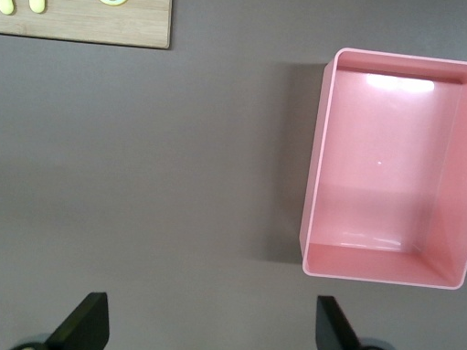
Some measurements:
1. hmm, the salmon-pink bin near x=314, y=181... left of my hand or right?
Right.
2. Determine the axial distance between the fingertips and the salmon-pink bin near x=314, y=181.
34.9 cm.
